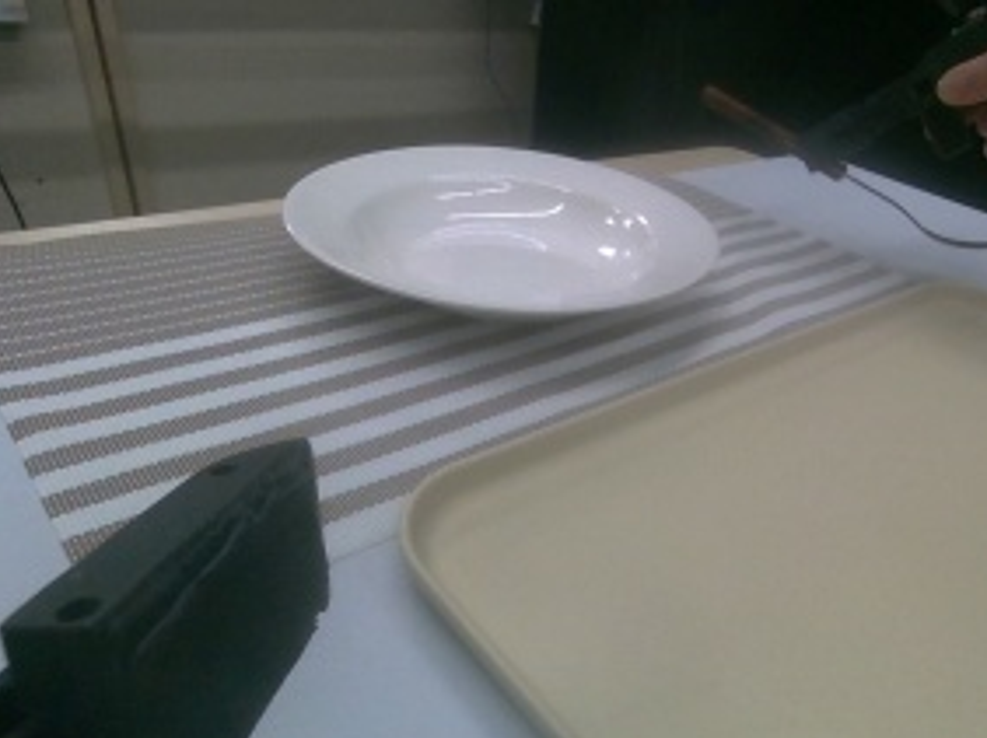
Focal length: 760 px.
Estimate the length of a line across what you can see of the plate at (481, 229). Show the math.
Real span: about 20.5 cm
Opposite edges: (292, 232), (712, 232)
Span in pixels = 712 - 292 = 420 px
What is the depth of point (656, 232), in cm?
41.3
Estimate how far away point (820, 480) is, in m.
0.28
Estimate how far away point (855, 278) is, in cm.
46.6
